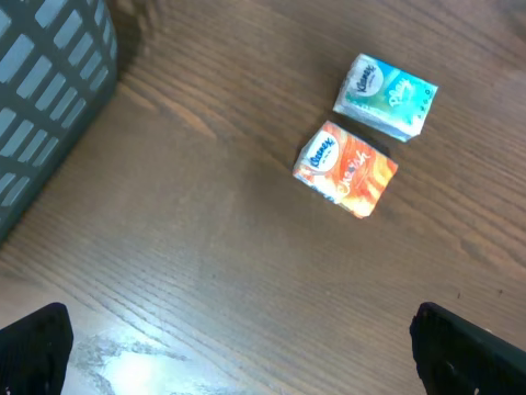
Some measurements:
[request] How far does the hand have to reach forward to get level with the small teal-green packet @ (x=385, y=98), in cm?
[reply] 24.2 centimetres
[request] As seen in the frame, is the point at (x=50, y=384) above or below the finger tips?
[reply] below
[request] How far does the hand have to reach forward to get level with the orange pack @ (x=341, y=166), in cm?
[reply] 20.9 centimetres
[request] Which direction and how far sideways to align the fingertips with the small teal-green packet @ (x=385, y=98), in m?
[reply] right 0.127 metres
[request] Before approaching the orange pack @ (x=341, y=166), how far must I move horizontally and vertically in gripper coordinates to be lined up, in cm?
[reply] right 8.7 centimetres and down 3.5 centimetres
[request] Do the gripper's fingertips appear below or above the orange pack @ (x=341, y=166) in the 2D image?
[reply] below
